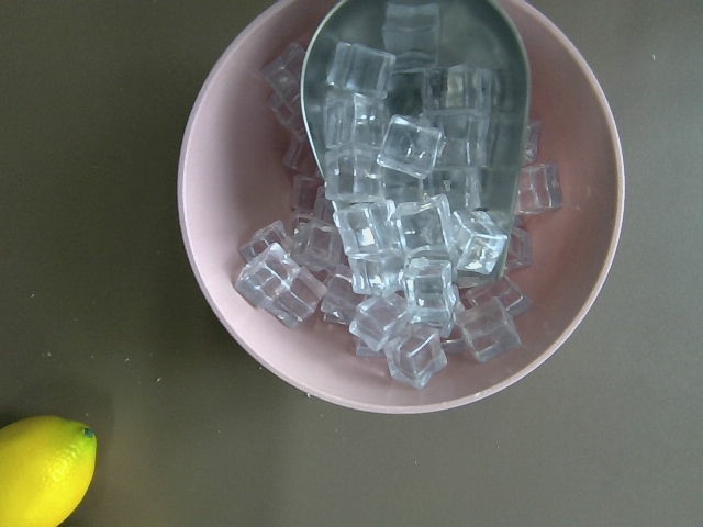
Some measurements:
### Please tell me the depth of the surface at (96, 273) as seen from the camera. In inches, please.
12.9in

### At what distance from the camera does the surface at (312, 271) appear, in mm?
268mm

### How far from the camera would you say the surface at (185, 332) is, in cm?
33.1cm

